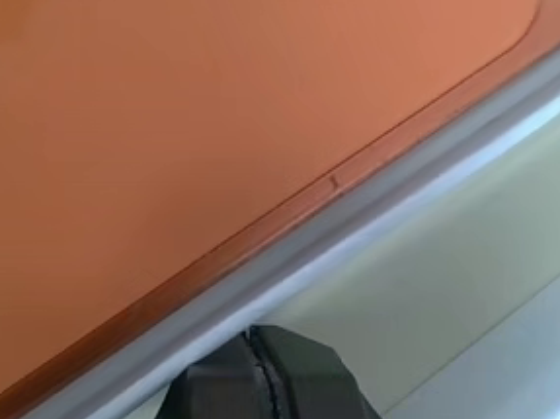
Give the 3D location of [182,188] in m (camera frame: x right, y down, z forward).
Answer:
(-0.011, -0.002, 0.084)

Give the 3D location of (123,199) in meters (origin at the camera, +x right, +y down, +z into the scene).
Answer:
(-0.017, -0.001, 0.081)

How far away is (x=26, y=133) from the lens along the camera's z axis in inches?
3.03

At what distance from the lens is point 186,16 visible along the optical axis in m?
0.086

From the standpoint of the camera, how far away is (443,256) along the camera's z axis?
0.373ft

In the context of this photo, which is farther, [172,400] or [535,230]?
[535,230]

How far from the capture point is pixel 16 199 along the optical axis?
0.076 meters

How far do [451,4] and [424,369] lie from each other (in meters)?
0.049

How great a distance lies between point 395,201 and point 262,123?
0.79 inches

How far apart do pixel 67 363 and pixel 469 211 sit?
0.209 ft

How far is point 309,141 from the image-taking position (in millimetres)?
89

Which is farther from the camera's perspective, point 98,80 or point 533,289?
point 533,289

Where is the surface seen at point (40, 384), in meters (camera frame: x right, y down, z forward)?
(-0.025, 0.019, 0.078)

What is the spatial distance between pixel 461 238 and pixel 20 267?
0.214 ft

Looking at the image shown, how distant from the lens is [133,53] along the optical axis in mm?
83

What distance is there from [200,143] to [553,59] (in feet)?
0.167

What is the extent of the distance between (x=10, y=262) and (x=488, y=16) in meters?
0.065

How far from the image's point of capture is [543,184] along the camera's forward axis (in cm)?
12.3

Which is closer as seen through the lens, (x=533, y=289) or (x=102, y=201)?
(x=102, y=201)

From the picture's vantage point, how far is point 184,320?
83 mm

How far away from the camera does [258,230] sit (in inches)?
3.44
